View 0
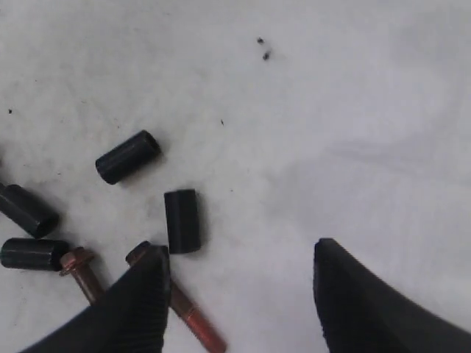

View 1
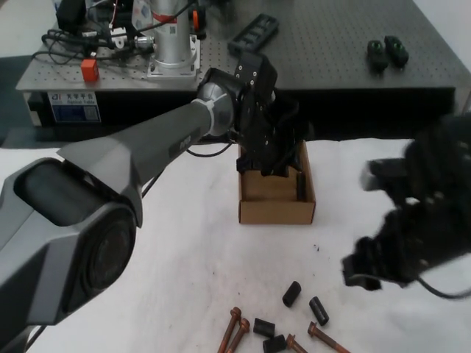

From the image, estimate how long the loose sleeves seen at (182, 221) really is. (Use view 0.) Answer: About 3.3 cm.
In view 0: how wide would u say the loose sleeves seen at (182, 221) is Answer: About 1.8 cm.
